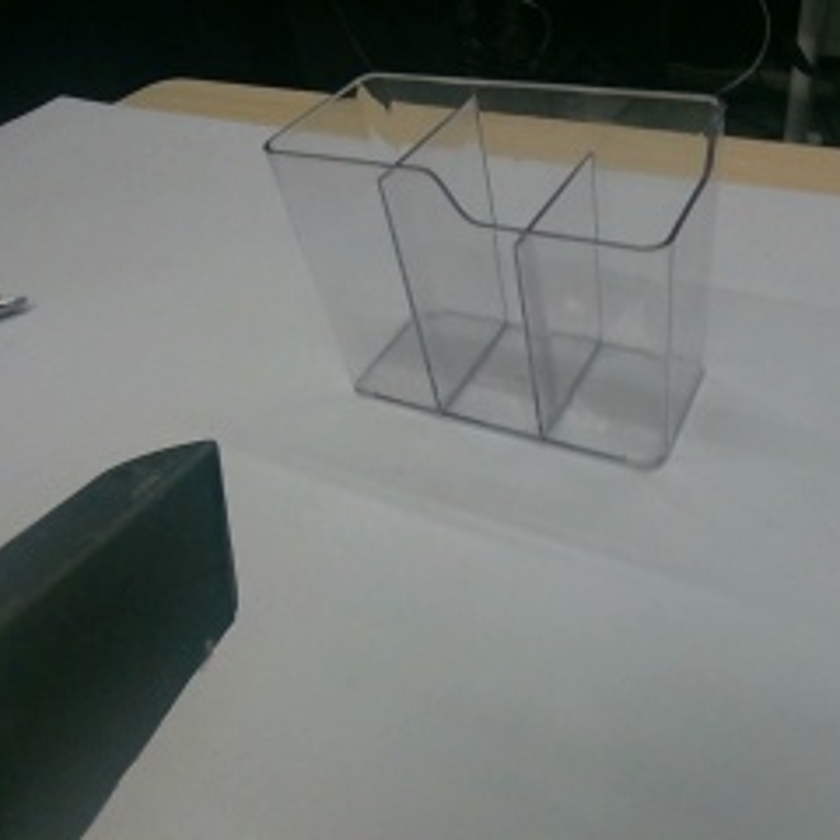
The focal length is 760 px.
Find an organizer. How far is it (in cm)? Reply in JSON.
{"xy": [498, 204], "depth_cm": 26.9}
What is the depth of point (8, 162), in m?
0.50
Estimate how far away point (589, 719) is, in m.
0.20
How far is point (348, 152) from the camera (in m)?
0.26
